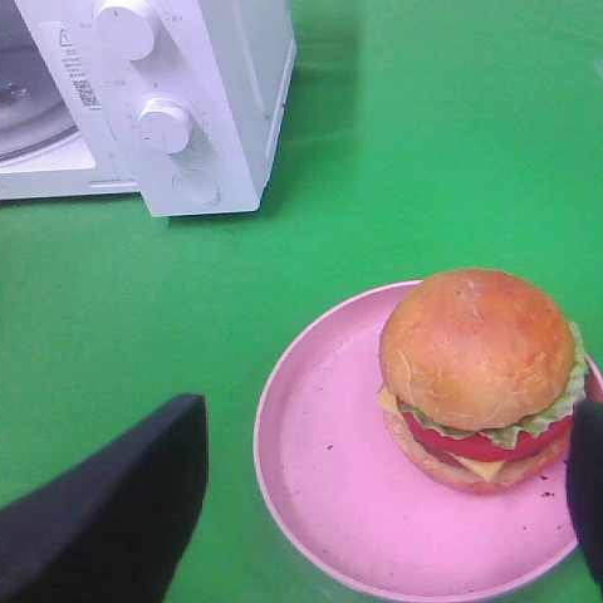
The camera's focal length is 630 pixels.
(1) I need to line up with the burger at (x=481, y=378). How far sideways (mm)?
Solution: Right: 49 mm
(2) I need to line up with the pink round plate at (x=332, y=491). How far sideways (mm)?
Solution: Left: 33 mm
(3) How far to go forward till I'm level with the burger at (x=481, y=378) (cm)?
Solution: 18.2 cm
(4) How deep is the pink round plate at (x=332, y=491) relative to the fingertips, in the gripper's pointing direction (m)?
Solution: 0.206 m
